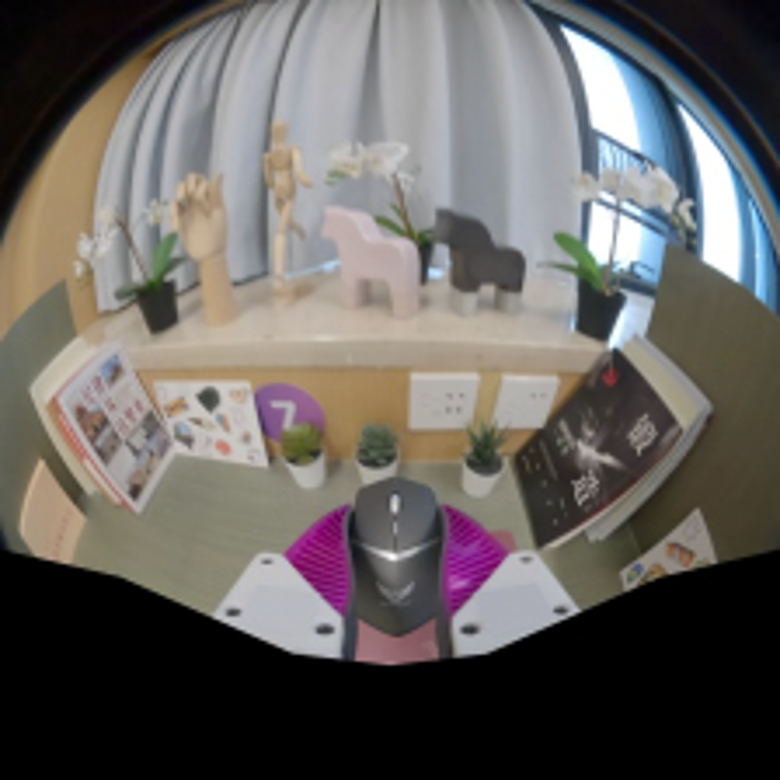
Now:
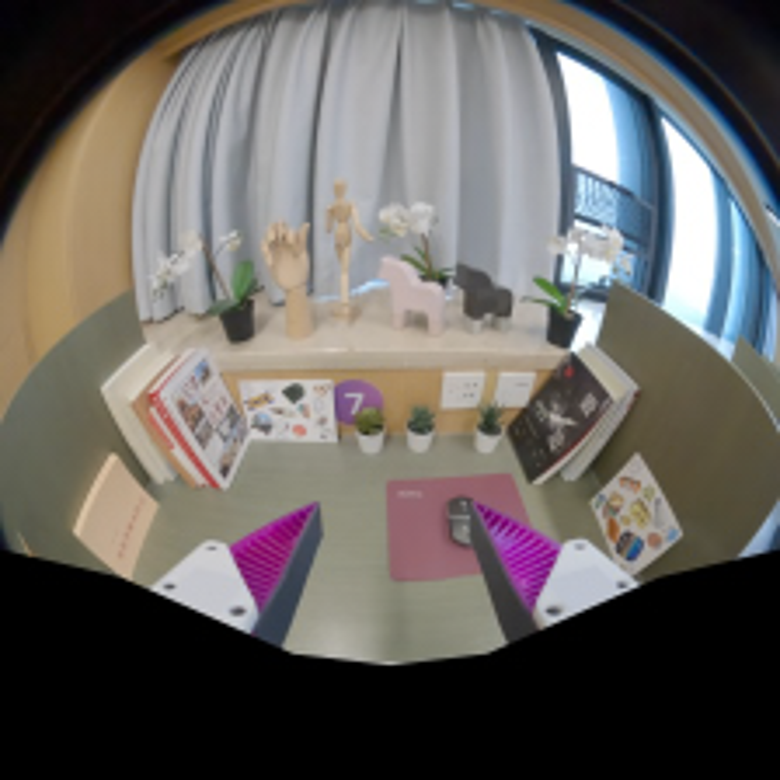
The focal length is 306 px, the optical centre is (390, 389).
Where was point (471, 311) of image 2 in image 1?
[460, 280]
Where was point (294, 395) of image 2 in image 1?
[210, 401]
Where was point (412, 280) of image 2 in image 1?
[368, 235]
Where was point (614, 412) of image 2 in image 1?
[677, 447]
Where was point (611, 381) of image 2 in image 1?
[674, 396]
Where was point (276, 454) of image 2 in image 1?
[197, 476]
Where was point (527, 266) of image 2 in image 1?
[544, 234]
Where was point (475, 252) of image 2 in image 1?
[476, 216]
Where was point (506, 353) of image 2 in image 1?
[514, 345]
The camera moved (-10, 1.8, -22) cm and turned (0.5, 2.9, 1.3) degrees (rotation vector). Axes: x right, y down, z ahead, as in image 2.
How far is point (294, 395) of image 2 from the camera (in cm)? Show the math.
Same point in image 1: (210, 401)
Lens distortion: too large to triangulate
Depth: about 62.1 cm
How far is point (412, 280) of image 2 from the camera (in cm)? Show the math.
Same point in image 1: (368, 235)
Lens distortion: too large to triangulate
Depth: about 59.1 cm
